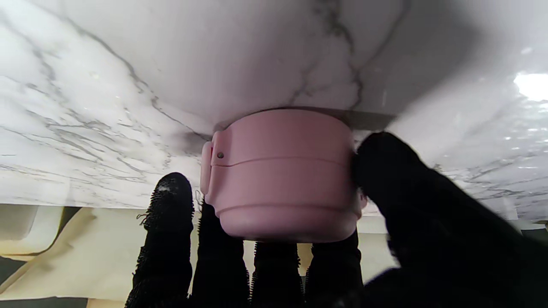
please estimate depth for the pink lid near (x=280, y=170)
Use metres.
0.077 metres
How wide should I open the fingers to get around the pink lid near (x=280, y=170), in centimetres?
5.9 centimetres
